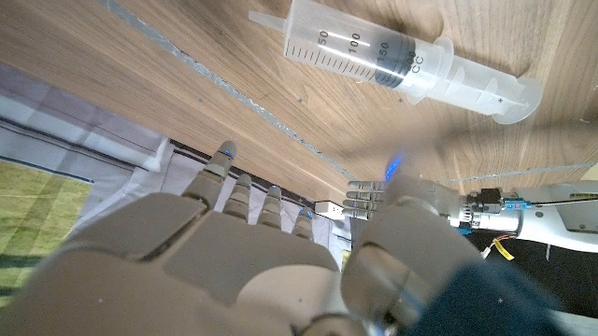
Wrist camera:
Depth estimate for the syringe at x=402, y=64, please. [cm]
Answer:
approx. 20.4 centimeters
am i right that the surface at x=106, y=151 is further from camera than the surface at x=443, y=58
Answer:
yes
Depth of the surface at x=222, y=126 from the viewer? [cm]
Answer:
approx. 41.7 centimeters
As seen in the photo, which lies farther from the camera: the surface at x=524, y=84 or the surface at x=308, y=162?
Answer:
the surface at x=308, y=162
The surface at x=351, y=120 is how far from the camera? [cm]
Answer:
approx. 36.3 centimeters
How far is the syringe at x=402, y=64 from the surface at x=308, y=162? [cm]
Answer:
approx. 34.4 centimeters
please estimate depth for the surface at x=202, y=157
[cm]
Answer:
approx. 53.8 centimeters
